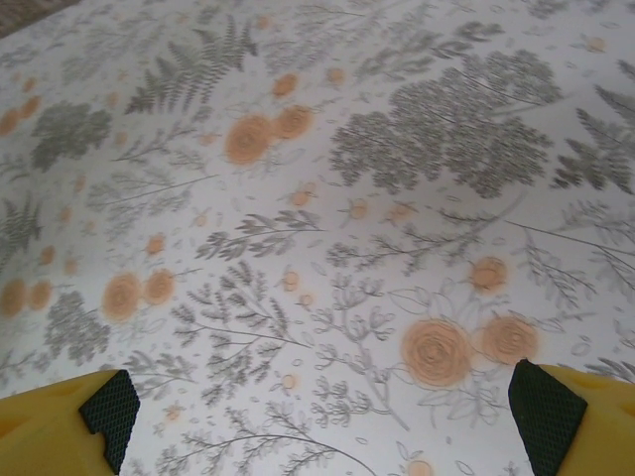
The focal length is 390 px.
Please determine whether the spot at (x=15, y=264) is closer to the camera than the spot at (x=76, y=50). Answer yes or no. yes
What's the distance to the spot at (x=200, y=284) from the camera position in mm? 303
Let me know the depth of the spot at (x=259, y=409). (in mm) 258
